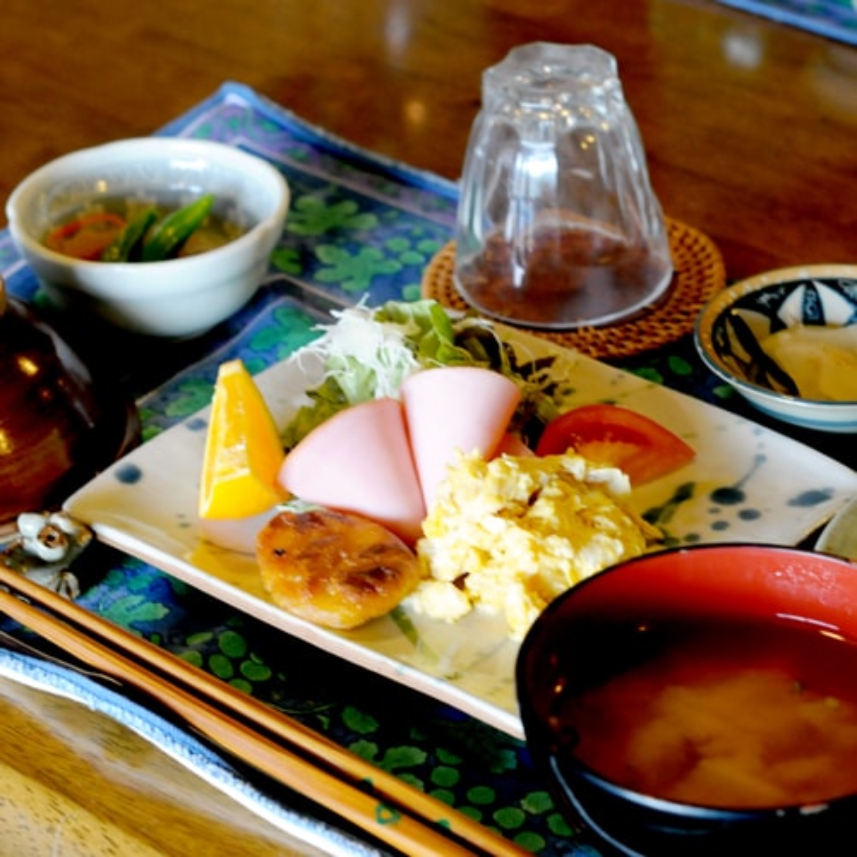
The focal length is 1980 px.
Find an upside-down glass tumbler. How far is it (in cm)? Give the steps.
Location: (557, 194)
Endpoints: (547, 43), (568, 328)
Apparent size = sqrt((568 - 547)^2 + (328 - 43)^2) = 286 px
True size ≈ 10.3 cm
Depth = focal length * true size / apparent size = 1980 * 10.3 / 286 = 71.3 cm
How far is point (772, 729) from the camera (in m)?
0.485
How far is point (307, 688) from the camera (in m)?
0.564
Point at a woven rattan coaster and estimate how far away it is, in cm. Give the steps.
Location: (631, 329)
Endpoints: (425, 295), (724, 285)
Apparent size = sqrt((724 - 425)^2 + (295 - 285)^2) = 299 px
True size ≈ 10.7 cm
Depth = focal length * true size / apparent size = 1980 * 10.7 / 299 = 70.9 cm
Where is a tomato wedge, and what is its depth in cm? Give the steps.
Location: (617, 441)
Endpoints: (545, 427), (695, 456)
Apparent size = sqrt((695 - 545)^2 + (456 - 427)^2) = 153 px
True size ≈ 4.7 cm
Depth = focal length * true size / apparent size = 1980 * 4.7 / 153 = 60.8 cm
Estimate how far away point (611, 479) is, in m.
0.580
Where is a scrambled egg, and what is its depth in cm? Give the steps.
Location: (521, 535)
Endpoints: (408, 597), (629, 491)
Apparent size = sqrt((629 - 408)^2 + (597 - 491)^2) = 245 px
True size ≈ 6.9 cm
Depth = focal length * true size / apparent size = 1980 * 6.9 / 245 = 55.8 cm
